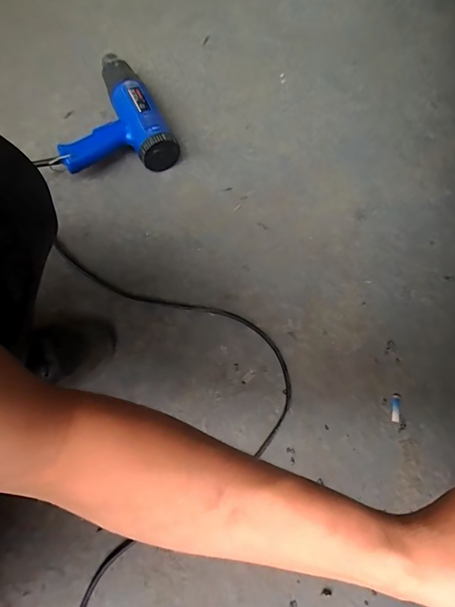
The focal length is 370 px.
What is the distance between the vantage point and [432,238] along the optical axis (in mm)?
624

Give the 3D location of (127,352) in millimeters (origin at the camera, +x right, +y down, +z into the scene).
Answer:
(-153, 75, 563)

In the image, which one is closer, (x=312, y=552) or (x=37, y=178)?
(x=312, y=552)

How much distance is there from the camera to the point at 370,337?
1.878 ft

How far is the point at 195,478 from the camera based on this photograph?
9.08 inches

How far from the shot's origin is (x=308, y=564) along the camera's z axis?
0.709 ft

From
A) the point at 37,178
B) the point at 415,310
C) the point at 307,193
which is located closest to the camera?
the point at 37,178

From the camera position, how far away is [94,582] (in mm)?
471

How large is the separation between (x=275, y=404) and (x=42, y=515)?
1.147 feet

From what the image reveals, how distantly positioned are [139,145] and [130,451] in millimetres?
535

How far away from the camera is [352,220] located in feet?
2.10

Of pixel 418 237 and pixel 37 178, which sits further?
pixel 418 237

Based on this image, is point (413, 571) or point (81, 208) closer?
point (413, 571)

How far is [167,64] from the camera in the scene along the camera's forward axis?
727 mm

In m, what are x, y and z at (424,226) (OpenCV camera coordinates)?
(0.338, -0.132, 0.633)

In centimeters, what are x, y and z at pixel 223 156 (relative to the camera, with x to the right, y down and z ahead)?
(-0.7, -26.8, 67.6)

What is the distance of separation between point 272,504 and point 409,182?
2.065 ft

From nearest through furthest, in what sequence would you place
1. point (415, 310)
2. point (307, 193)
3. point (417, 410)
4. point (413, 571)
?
1. point (413, 571)
2. point (417, 410)
3. point (415, 310)
4. point (307, 193)

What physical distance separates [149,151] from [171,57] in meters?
0.28

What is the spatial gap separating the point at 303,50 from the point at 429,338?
620 millimetres

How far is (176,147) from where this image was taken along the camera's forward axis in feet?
2.07

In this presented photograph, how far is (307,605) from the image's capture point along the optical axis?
0.46 metres

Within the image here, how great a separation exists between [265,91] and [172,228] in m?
0.34
